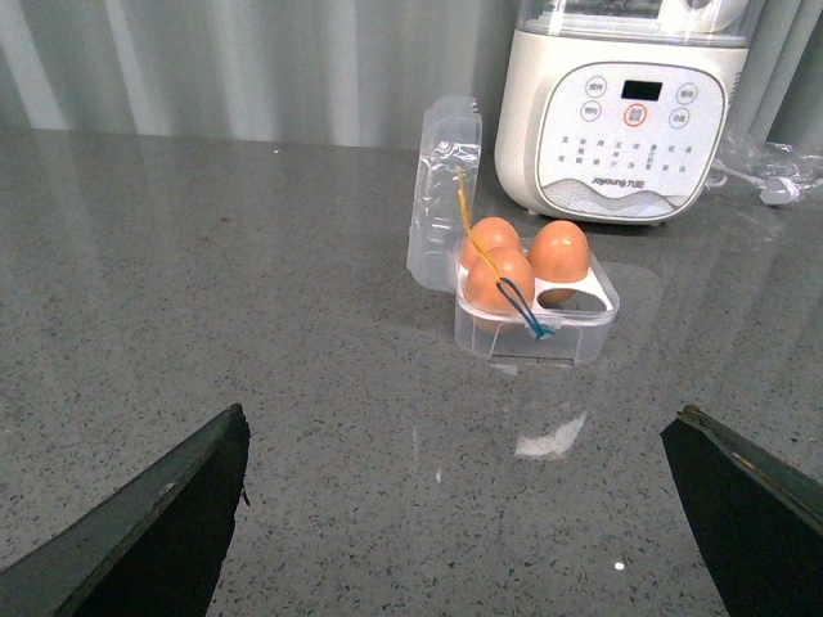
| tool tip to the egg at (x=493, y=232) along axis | 24.1 cm |
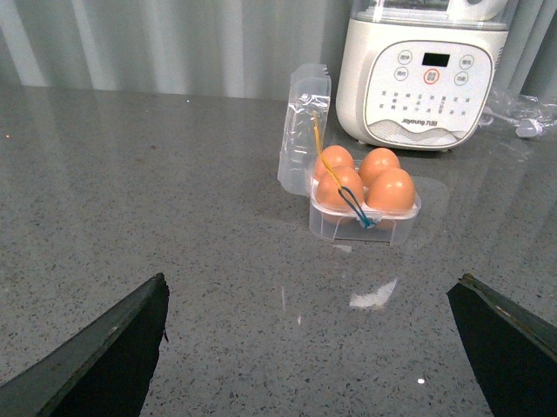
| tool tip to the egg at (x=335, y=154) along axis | 24.2 cm |
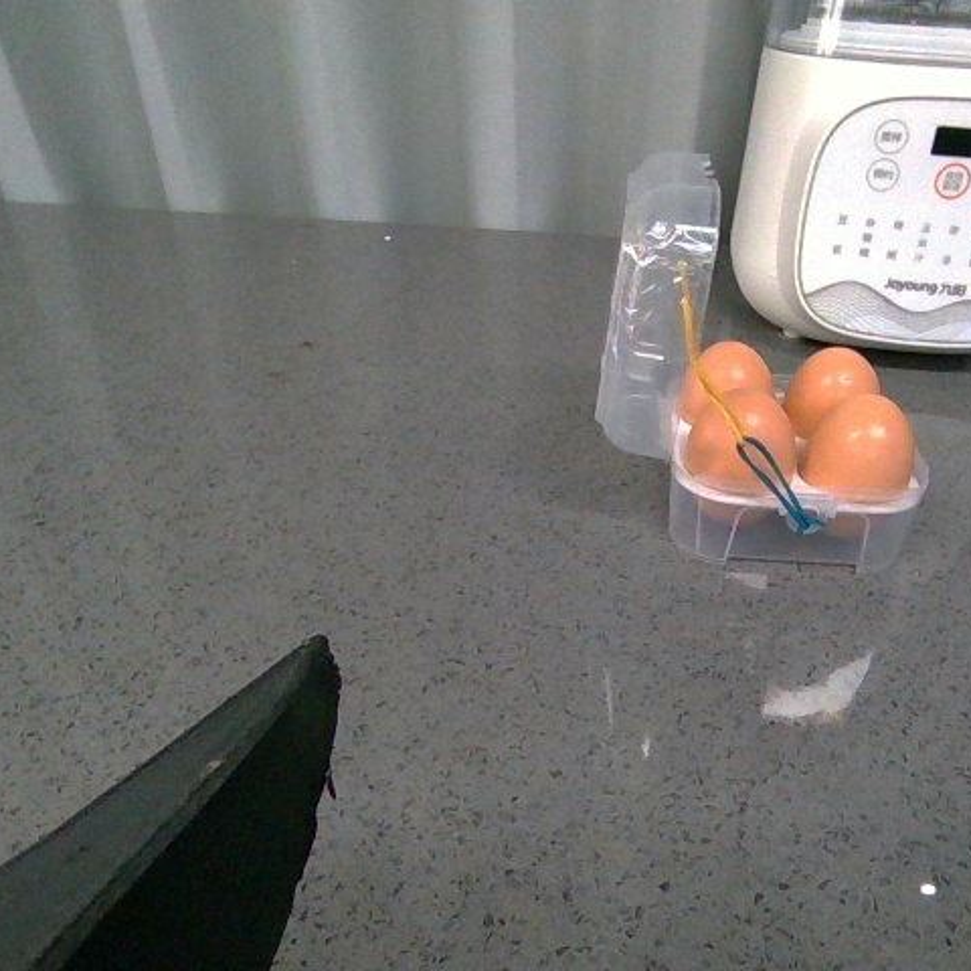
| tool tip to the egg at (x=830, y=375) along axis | 23.9 cm |
